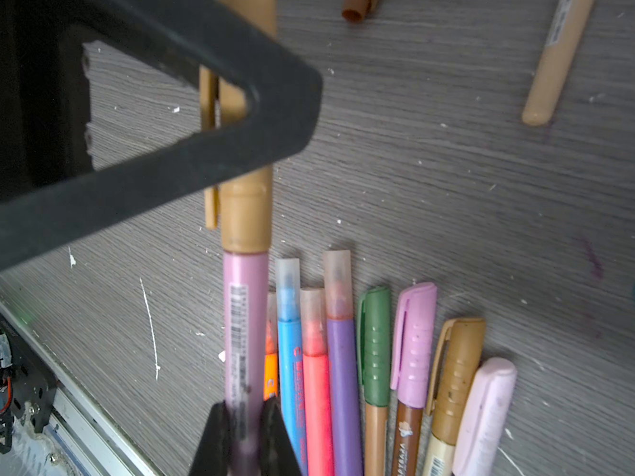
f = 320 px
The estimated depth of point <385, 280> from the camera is 18.9 cm.
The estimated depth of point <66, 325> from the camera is 27.7 cm.
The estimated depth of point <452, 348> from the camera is 17.0 cm.
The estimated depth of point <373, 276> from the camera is 19.1 cm.
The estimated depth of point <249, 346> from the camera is 7.7 cm.
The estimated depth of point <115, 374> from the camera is 25.6 cm.
